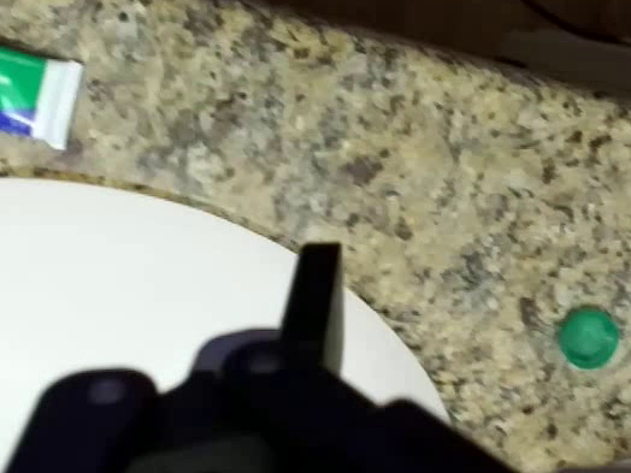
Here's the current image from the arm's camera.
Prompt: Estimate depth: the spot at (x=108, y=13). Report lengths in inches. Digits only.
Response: 15.5

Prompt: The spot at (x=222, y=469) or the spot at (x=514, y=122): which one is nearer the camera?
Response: spot at (x=222, y=469)

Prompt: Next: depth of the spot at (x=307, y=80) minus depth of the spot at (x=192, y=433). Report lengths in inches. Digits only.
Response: 11.6

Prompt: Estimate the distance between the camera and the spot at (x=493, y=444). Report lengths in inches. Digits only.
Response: 18.5

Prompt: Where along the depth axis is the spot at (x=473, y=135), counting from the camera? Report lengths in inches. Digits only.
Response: 16.7

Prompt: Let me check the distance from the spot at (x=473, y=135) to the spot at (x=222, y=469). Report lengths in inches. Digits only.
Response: 13.0

